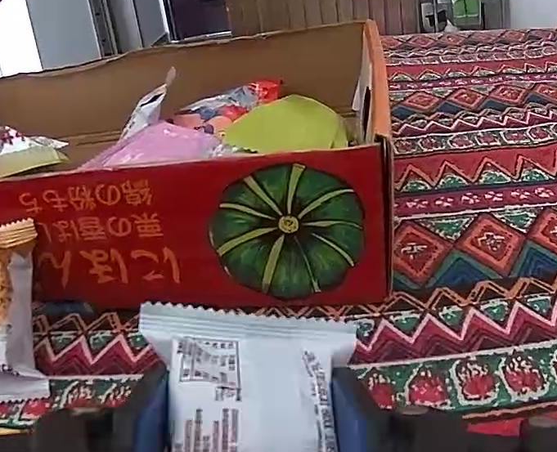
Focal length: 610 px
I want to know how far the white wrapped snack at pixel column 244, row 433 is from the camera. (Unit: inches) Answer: 4.6in
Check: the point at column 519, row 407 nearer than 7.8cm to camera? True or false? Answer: false
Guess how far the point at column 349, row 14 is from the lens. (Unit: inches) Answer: 44.9in
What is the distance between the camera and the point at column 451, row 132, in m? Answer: 0.386m
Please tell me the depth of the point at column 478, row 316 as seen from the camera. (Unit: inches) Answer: 8.9in
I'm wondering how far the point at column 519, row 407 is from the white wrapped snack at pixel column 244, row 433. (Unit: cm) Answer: 11.0cm
